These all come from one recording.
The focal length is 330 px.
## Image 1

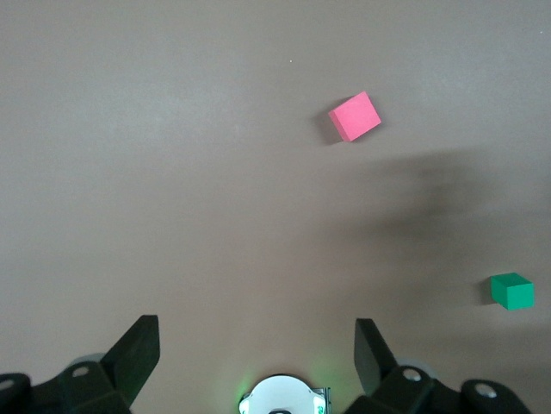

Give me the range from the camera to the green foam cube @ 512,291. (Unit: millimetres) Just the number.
621

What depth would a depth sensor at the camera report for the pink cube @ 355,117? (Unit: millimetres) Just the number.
547

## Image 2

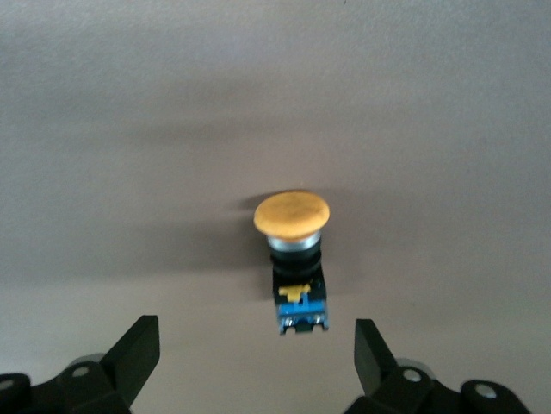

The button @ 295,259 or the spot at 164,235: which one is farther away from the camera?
spot at 164,235

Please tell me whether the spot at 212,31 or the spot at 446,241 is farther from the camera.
spot at 446,241

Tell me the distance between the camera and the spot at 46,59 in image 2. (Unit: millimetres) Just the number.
150

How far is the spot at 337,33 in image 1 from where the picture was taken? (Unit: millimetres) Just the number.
575

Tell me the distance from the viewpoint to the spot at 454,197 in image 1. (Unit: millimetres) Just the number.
634

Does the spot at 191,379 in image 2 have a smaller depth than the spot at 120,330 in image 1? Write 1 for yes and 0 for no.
1

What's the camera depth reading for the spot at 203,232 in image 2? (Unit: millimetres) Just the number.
198

